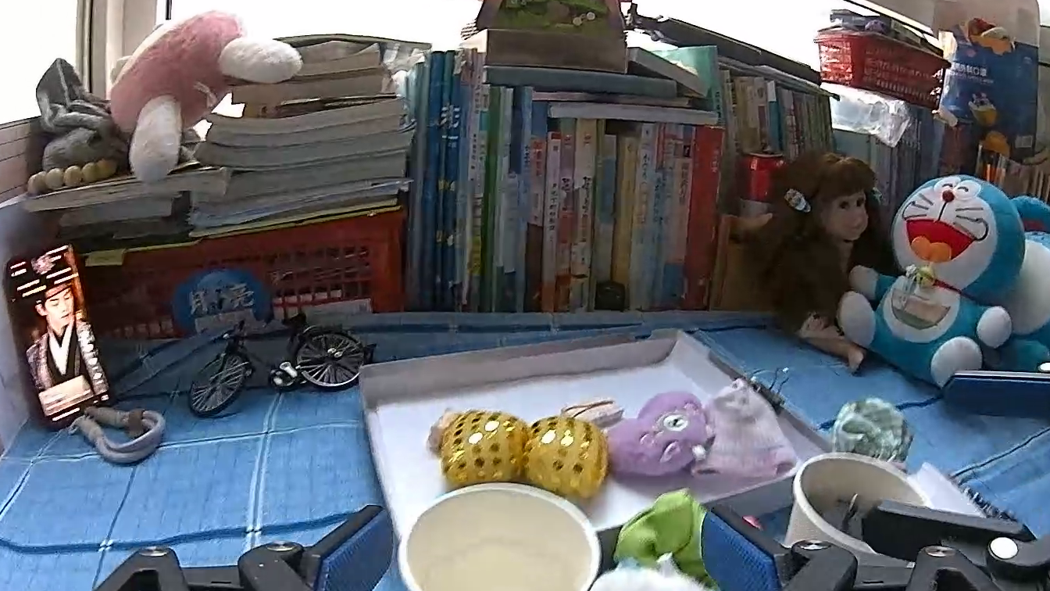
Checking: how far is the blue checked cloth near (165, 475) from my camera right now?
13.8 in
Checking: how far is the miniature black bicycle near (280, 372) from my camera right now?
18.8 in
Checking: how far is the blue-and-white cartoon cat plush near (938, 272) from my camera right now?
20.4 in
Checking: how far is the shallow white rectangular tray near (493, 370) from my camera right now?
19.6 in
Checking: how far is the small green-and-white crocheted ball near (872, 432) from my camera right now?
14.1 in
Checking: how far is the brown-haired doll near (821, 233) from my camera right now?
24.0 in
